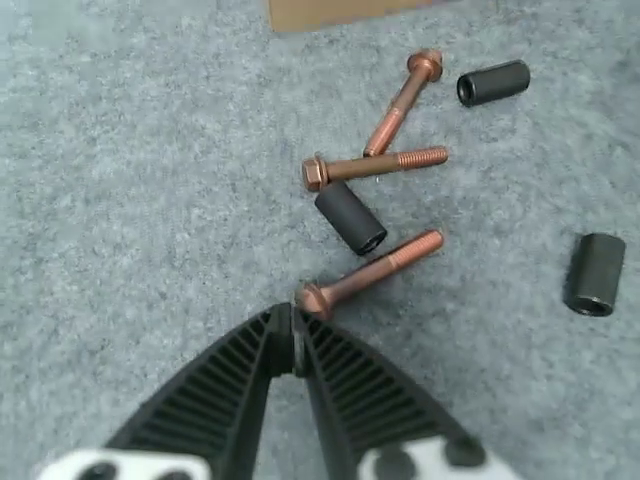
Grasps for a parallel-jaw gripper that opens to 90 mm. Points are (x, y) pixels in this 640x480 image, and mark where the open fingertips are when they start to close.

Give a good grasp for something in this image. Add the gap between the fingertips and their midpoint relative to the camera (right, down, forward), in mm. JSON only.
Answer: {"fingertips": [[544, 261], [634, 292]], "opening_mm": 40, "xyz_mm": [122, 17, 205]}

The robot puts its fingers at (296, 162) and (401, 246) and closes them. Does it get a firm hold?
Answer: Yes

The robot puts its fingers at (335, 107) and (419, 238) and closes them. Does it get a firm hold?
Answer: No

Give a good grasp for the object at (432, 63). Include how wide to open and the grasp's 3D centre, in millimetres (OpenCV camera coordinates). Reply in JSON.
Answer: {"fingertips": [[287, 177], [460, 158]], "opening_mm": 90, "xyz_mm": [29, -37, 231]}

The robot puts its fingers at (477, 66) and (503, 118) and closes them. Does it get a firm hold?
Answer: Yes

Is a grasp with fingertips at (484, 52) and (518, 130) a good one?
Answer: Yes

